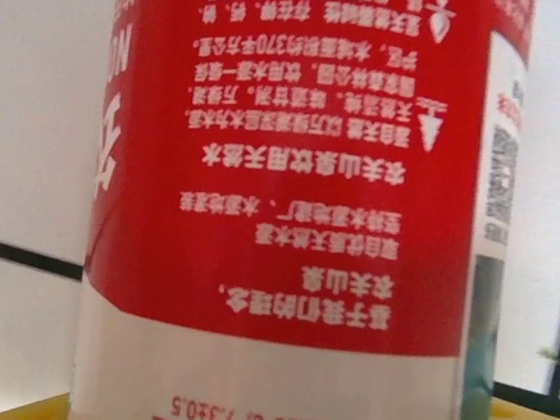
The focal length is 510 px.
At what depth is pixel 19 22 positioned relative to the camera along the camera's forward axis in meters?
0.120

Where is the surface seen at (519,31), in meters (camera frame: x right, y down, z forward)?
(0.028, -0.021, 0.062)

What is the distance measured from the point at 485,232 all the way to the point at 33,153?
0.102 meters

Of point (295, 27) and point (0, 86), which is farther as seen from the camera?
point (0, 86)

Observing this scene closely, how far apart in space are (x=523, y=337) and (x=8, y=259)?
0.118 meters

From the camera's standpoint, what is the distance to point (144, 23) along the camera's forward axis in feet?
0.198

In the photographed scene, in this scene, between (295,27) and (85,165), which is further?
(85,165)

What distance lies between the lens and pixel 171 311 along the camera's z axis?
53 millimetres

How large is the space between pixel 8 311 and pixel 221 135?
0.089 m

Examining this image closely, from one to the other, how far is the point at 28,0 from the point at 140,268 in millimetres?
99

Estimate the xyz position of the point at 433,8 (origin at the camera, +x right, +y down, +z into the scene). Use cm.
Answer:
(1.6, -2.1, 5.5)

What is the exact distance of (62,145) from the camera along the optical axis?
11.7 centimetres

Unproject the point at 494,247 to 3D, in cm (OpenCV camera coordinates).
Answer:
(2.4, 0.4, 5.9)

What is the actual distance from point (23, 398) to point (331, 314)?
9.5cm

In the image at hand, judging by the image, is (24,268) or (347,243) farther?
(24,268)

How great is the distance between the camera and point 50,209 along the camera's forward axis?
11.6 cm

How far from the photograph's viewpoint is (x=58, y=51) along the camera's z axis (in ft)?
0.392

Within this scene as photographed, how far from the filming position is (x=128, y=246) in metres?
0.056

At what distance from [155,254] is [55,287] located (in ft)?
0.237

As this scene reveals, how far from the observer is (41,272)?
11.4 cm

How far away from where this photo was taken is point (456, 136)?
55mm
